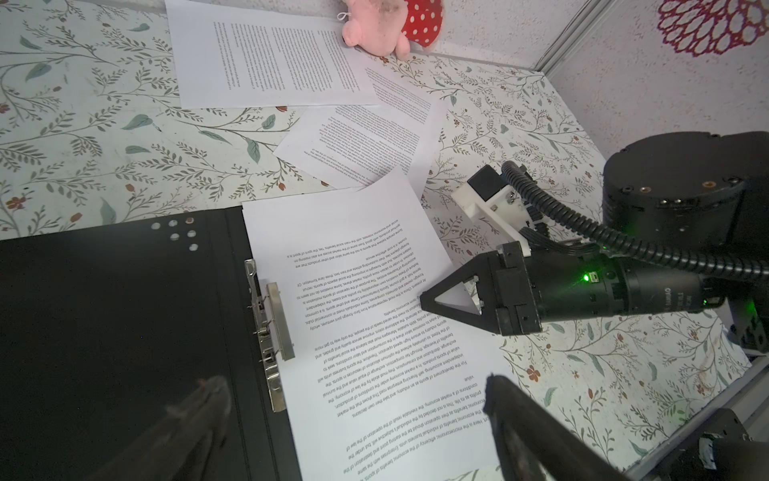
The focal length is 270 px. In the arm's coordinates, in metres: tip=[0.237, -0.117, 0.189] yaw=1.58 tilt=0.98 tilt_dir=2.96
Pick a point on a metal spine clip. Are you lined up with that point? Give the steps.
Metal spine clip: at (262, 333)
Where the gripper would land if it went straight down: (305, 392)
Offset right in the picture ≈ -0.044 m
Offset up in the picture ≈ 0.047 m
Picture right, in the arm's axes = (cos(yaw), sin(yaw)) = (cos(1.58), sin(1.58)) = (-0.009, 1.000)
Picture up, in the arm's axes = (-sin(yaw), cos(yaw)) = (-1.000, -0.009)
Move = offset right * picture right + offset up * picture up = -0.044 * (-0.009, 1.000) + 0.047 * (-1.000, -0.009) = (-0.047, -0.044) m
Target = tip + move = (0.237, -0.117) + (-0.047, -0.044) = (0.190, -0.161) m
Distance to move = sqrt((-0.047)^2 + (-0.044)^2) = 0.064 m
Lined up (within 0.02 m)? 0.064 >= 0.02, so no
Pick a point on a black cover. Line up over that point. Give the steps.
Black cover: at (126, 318)
Where the gripper would land if it went straight down: (305, 392)
Offset right in the picture ≈ -0.158 m
Offset up in the picture ≈ 0.054 m
Picture right, in the arm's axes = (cos(yaw), sin(yaw)) = (cos(1.58), sin(1.58)) = (-0.009, 1.000)
Picture up, in the arm's axes = (-sin(yaw), cos(yaw)) = (-1.000, -0.009)
Move = offset right * picture right + offset up * picture up = -0.158 * (-0.009, 1.000) + 0.054 * (-1.000, -0.009) = (-0.053, -0.158) m
Target = tip + move = (0.237, -0.117) + (-0.053, -0.158) = (0.184, -0.275) m
Distance to move = sqrt((-0.053)^2 + (-0.158)^2) = 0.167 m
Lined up already (within 0.02 m)? 0.167 >= 0.02, so no
